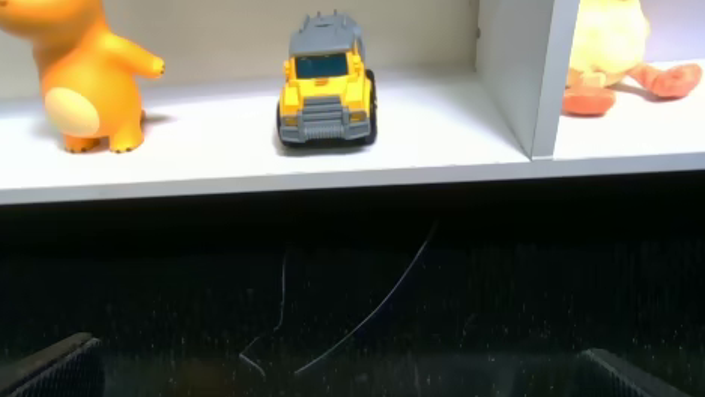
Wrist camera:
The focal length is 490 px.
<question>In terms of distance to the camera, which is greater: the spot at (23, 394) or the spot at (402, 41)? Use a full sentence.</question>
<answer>Of the spot at (23, 394) and the spot at (402, 41), the camera is farther from the spot at (402, 41).</answer>
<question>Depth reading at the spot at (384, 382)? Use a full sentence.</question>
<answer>The spot at (384, 382) is at a depth of 27.3cm.</answer>
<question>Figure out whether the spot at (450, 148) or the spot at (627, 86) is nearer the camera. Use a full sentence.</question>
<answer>Between the spot at (627, 86) and the spot at (450, 148), the lens is nearest to the spot at (450, 148).</answer>
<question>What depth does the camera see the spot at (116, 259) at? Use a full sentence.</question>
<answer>The range from the camera to the spot at (116, 259) is 38.7cm.</answer>
